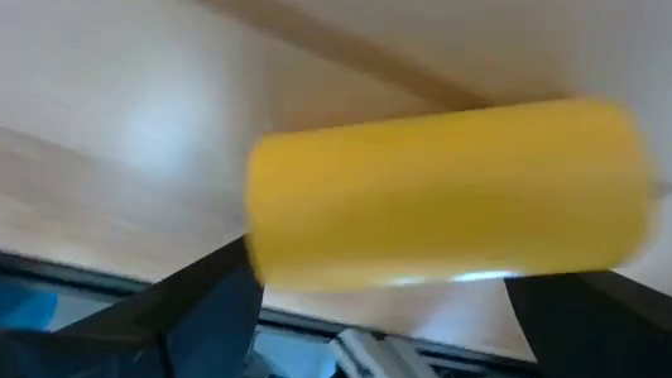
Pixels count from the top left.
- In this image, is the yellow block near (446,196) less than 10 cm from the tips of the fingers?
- yes
